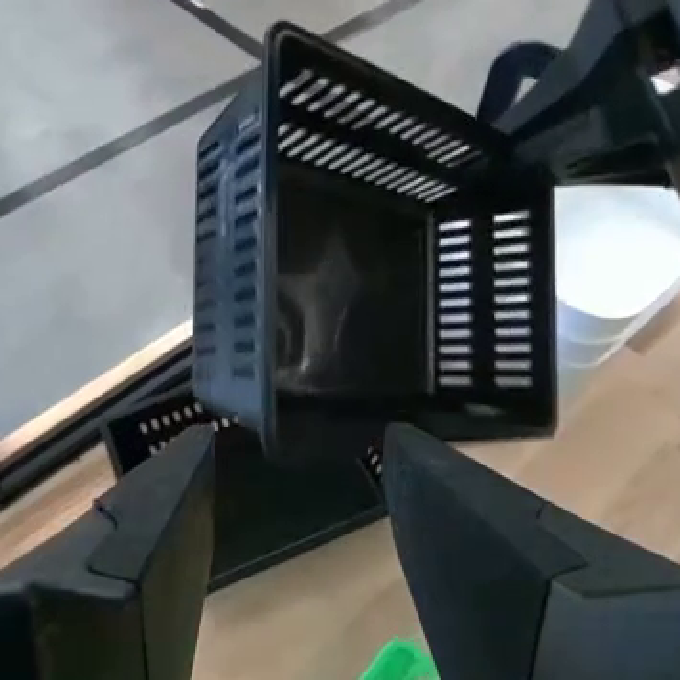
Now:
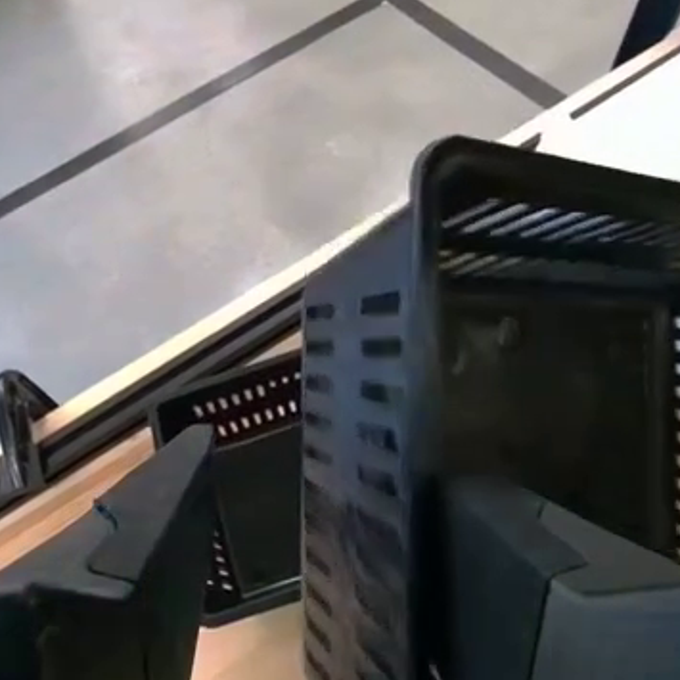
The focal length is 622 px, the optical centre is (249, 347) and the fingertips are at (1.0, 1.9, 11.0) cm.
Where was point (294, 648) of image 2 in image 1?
[237, 630]
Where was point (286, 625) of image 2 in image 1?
[227, 610]
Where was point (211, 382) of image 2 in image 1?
[157, 400]
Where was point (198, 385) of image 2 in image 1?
[146, 403]
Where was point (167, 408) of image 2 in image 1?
[117, 426]
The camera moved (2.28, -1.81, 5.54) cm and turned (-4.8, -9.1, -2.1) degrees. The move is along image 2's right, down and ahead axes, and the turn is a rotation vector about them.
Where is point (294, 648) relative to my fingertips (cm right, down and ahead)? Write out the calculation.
Same point in image 1: (237, 630)
Lens distortion: small
Corrected for the turn = (237, 630) rotated by (4.8, 9.1, 2.1) degrees = (326, 572)
Disparity in y = 572 − 648 = -76 px
Pixels from centre = 572 − 347 = 225 px
Depth = (focal length × move down − pixels from centre × move ahead) / disparity = (622 × (-1.81) − 225 × 5.54) / (-76) = (-1125.82 − 1246.5) / (-76) = -2372.32 / (-76) = 31.2 cm
Right of the camera = (x − centre x) × depth / focal length = (294 − 249) × 31.2 / 622 = 2.3 cm
Down from the camera = (y − centre y) × depth / focal length = (648 − 347) × 31.2 / 622 = 15.1 cm
From the fingertips = (right, down, depth) − fingertips = (2.3, 15.1, 31.2) − (1.0, 1.9, 11.0) = (1.3, 13.2, 20.2) cm
Is that point where the fingertips would close? no
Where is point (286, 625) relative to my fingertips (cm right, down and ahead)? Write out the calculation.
Same point in image 1: (227, 610)
Lens distortion: small
Corrected for the turn = (227, 610) rotated by (4.8, 9.1, 2.1) degrees = (317, 553)
Disparity in y = 553 − 625 = -72 px
Pixels from centre = 553 − 347 = 206 px
Depth = (focal length × move down − pixels from centre × move ahead) / disparity = (622 × (-1.81) − 206 × 5.54) / (-72) = (-1125.82 − 1141.24) / (-72) = -2267.06 / (-72) = 31.5 cm
Right of the camera = (x − centre x) × depth / focal length = (286 − 249) × 31.5 / 622 = 1.9 cm
Down from the camera = (y − centre y) × depth / focal length = (625 − 347) × 31.5 / 622 = 14.1 cm
From the fingertips = (right, down, depth) − fingertips = (1.9, 14.1, 31.5) − (1.0, 1.9, 11.0) = (0.9, 12.2, 20.5) cm
Is that point where the fingertips would close? no
